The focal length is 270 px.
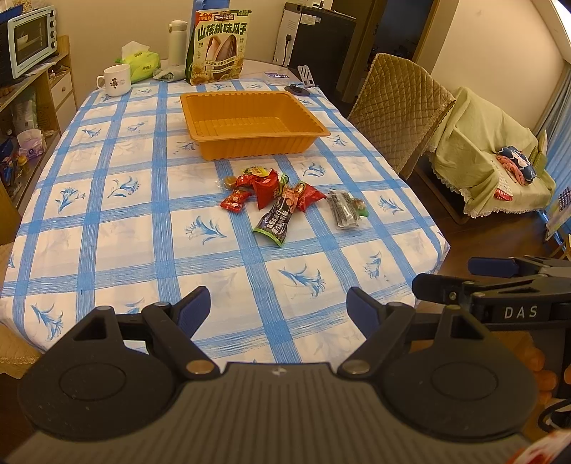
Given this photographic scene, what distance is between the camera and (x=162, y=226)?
14.38 inches

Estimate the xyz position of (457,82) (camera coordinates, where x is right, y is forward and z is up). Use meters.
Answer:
(1.559, 1.674, 1.244)

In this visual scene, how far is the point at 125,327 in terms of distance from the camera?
3.25 inches

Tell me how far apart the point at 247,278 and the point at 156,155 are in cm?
31.2

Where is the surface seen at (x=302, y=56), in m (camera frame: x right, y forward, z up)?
(0.119, 1.113, 0.833)

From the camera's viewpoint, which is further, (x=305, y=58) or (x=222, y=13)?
(x=305, y=58)

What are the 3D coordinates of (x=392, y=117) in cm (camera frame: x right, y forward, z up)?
(48.9, 99.7, 46.5)

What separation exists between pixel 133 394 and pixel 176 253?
0.315m

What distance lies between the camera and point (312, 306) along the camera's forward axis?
1.092ft

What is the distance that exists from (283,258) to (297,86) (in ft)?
2.395

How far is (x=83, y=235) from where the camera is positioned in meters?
0.323

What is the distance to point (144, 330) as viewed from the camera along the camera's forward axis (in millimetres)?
84

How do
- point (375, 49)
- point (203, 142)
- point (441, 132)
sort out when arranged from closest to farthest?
point (203, 142)
point (441, 132)
point (375, 49)

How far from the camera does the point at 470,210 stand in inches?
63.33

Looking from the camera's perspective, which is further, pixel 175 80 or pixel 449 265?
pixel 449 265

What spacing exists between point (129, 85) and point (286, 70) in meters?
0.633

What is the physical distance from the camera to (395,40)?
130.03 inches

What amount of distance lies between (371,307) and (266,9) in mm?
1595

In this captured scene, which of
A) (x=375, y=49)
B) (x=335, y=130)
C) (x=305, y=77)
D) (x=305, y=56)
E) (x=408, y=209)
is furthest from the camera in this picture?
(x=375, y=49)

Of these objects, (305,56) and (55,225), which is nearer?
(55,225)

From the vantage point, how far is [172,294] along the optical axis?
0.302 metres

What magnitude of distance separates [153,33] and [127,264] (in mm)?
1403

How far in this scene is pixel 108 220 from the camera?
1.148ft
